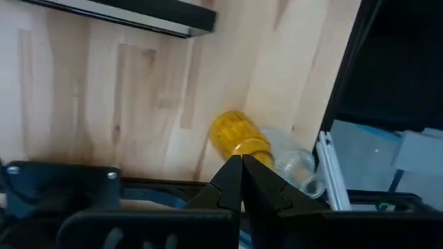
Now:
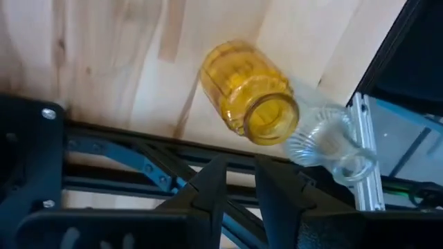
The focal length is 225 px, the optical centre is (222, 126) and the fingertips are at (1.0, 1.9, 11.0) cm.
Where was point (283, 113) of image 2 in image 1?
[265, 160]
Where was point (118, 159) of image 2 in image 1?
[157, 201]
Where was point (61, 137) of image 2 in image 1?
[119, 190]
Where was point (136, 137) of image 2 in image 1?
[169, 184]
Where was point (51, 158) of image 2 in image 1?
[112, 205]
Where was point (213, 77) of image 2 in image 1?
[218, 138]
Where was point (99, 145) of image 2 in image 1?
[144, 193]
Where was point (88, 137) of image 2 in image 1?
[137, 188]
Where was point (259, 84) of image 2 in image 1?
[250, 144]
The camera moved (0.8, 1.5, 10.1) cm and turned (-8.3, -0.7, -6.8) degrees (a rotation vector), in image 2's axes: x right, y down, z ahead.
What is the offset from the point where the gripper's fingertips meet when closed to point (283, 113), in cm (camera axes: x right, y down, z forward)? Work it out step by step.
In image 1: (265, 160)
Lens distortion: small
Without the rotation = (265, 160) rotated by (8.3, 0.7, 6.8) degrees = (265, 132)
Shift in y = 132 - 113 = 19 px
Pixels from centre = 132 - 126 = 6 px
Depth = (focal length * move down - pixels from centre * move ahead) / shift = (225 * 1.5 - 6 * 10.1) / 19 = (337.5 - 60.6) / 19 = 276.9 / 19 = 14.6 cm
Right of the camera = (x - centre x) * depth / focal length = (283 - 222) * 14.6 / 225 = 4.0 cm
Down from the camera = (y - centre y) * depth / focal length = (113 - 126) * 14.6 / 225 = -0.8 cm
From the fingertips = (right, down, depth) - fingertips = (4.0, -0.8, 14.6) - (1.0, 1.9, 11.0) = (3.0, -2.7, 3.6) cm
Between the fingers? no
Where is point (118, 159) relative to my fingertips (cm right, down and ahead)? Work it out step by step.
In image 1: (157, 201)
Lens distortion: small
Without the rotation = (157, 201) rotated by (8.3, 0.7, 6.8) degrees = (156, 158)
Shift in x = 156 - 118 = 38 px
Pixels from centre = 156 - 222 = -66 px
Depth = (focal length * move right - pixels from centre * move ahead) / shift = (225 * 0.8 - (-66) * 10.1) / 38 = (180 - (-666.6)) / 38 = 846.6 / 38 = 22.3 cm
Right of the camera ≈ -10.5 cm
Down from the camera ≈ 3.3 cm
From the fingertips = (right, down, depth) - fingertips = (-10.5, 3.3, 22.3) - (1.0, 1.9, 11.0) = (-11.5, 1.4, 11.3) cm
Between the fingers? no
